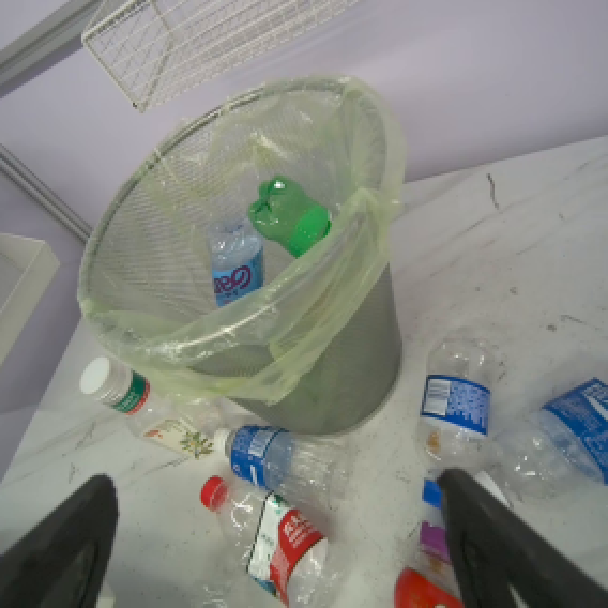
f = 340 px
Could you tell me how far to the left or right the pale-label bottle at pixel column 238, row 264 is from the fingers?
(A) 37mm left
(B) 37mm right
A
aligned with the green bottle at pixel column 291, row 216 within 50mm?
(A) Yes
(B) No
A
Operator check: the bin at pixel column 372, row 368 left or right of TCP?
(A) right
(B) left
A
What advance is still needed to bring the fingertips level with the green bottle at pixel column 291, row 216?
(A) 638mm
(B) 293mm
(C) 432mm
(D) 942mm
B
